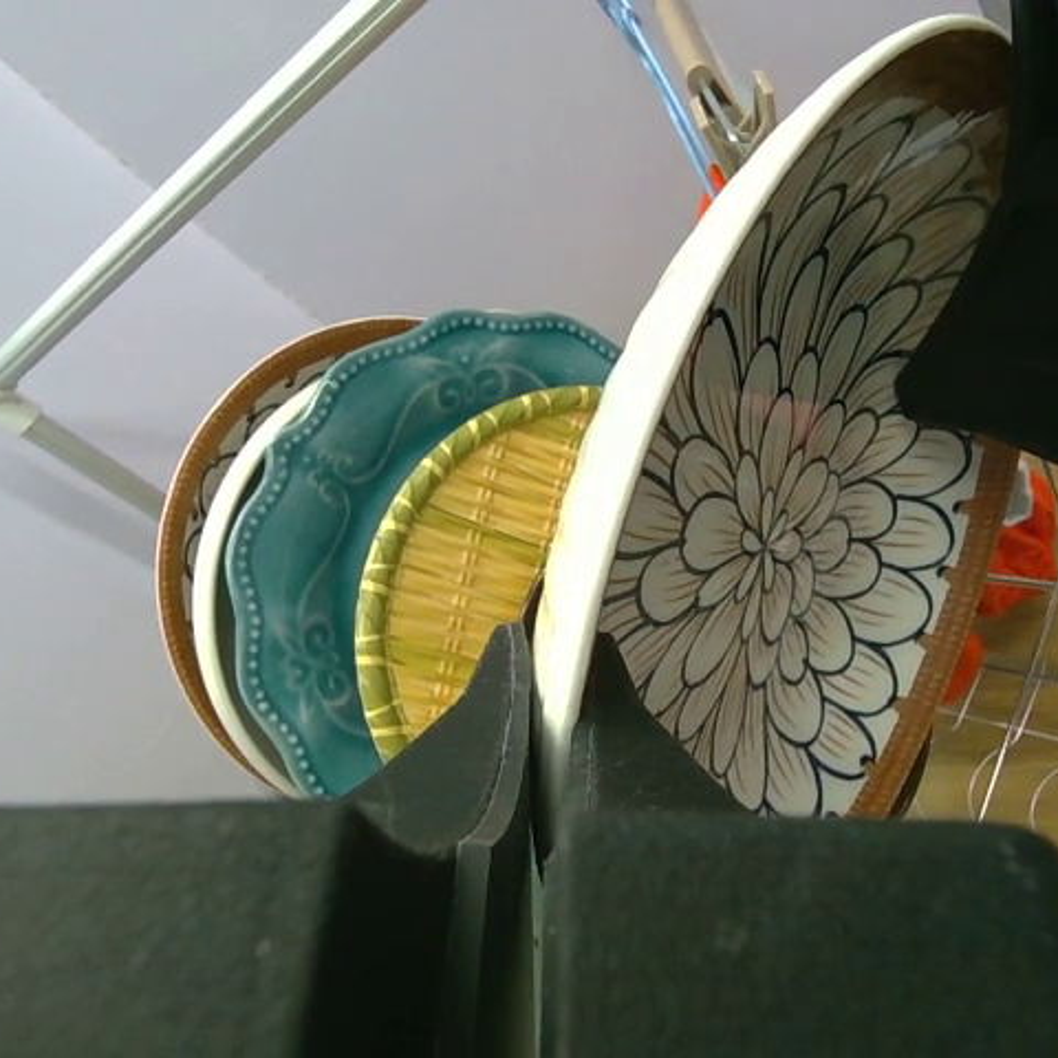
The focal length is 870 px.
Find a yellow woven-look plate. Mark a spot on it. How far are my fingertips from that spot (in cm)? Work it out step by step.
Where the fingertips would meet: pixel (568, 648), depth ~ 14.9 cm
Yellow woven-look plate: pixel (463, 534), depth ~ 29.3 cm
Ahead = object depth - fingertip depth = 29.3 - 14.9 = 14.4 cm
Right of the fingertips ~ -4.2 cm
Down from the fingertips ~ -2.0 cm
Straight-line distance = sqrt(ahead**2 + right**2 + down**2) = sqrt(14.4**2 + (-4.2)**2 + (-2.0)**2) = 15.1 cm
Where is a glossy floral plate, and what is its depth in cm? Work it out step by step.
Position in the image: (406, 391)
Opposite edges: (258, 717), (496, 313)
Apparent size = sqrt((496 - 258)**2 + (717 - 313)**2) = 469 px
Real size ~ 16.1 cm
Distance = focal length * real size / apparent size = 870 * 16.1 / 469 = 29.9 cm
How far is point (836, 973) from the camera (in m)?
0.030
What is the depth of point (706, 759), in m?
0.193
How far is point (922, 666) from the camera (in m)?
0.252
